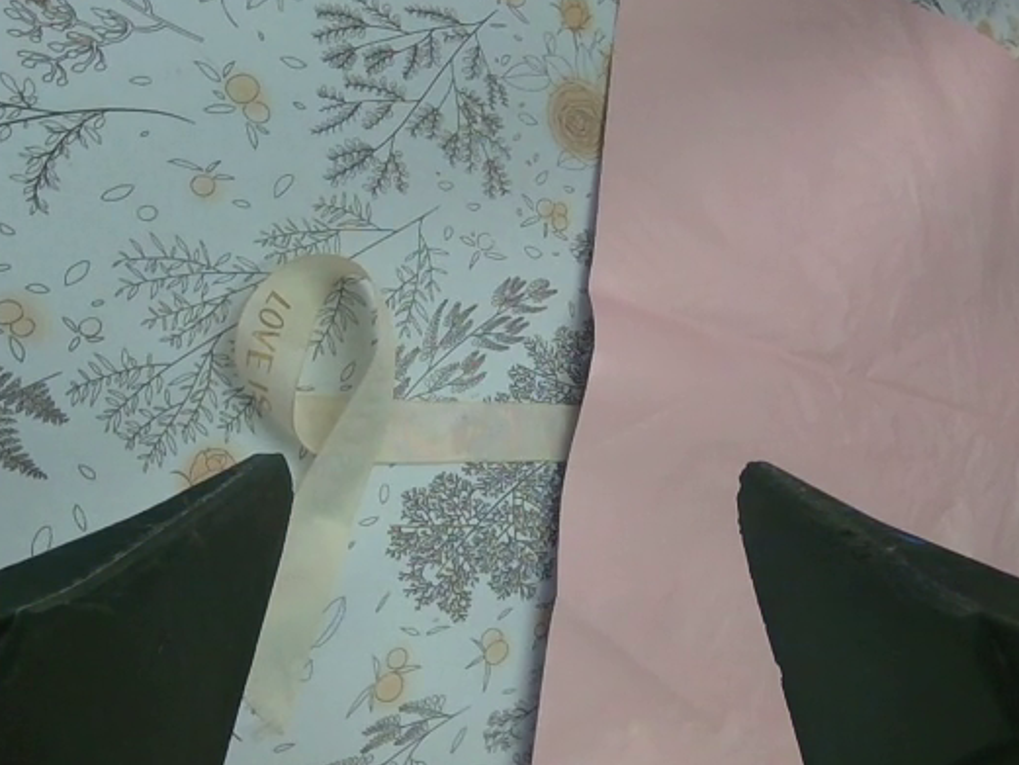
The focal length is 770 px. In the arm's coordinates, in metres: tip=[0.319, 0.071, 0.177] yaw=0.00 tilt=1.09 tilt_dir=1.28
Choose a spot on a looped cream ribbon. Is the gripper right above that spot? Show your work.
Looped cream ribbon: at (362, 427)
Going straight down, the gripper lands at: (312, 481)
Offset right in the image ≈ 0.016 m
Offset up in the image ≈ 0.020 m
Image right, in the arm's axes = (cos(yaw), sin(yaw)) = (cos(0.00), sin(0.00)) = (1.000, 0.000)
Image up, in the arm's axes = (-sin(yaw), cos(yaw)) = (0.000, 1.000)
Move = offset right × image right + offset up × image up = 0.016 × (1.000, 0.000) + 0.020 × (0.000, 1.000) = (0.016, 0.020) m
New position = tip + move = (0.319, 0.071) + (0.016, 0.020) = (0.335, 0.091) m
Distance to move = √(0.016² + 0.020²) = 0.026 m
Lined up (within 0.02 m)? 0.026 ≥ 0.02, so no
